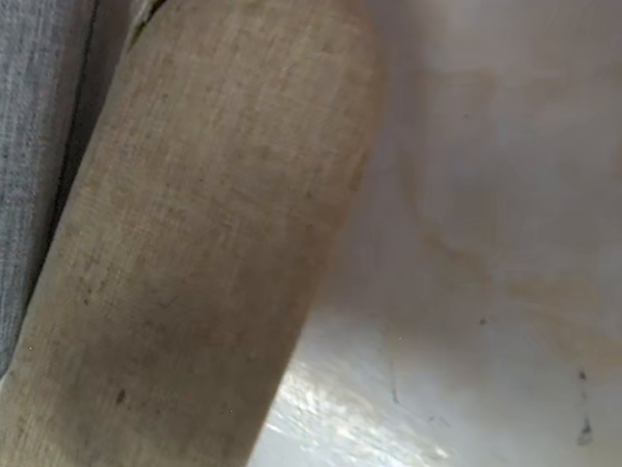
[request] Depth check: which is nearer the camera, the surface at (82, 242) or the surface at (384, 335)? Reply in plain English.
[reply] I'd say the surface at (82, 242).
[request] Is distance camera to the surface at (201, 216) smaller than 4.5 cm?
[reply] No
[request] From this vantage point, how far off is the surface at (29, 54)? Reply in plain English.
[reply] 10.0 cm.
[request] How far is the surface at (201, 216) from the surface at (619, 25)? Reply in plain English.
[reply] Best guess: 9.7 cm.
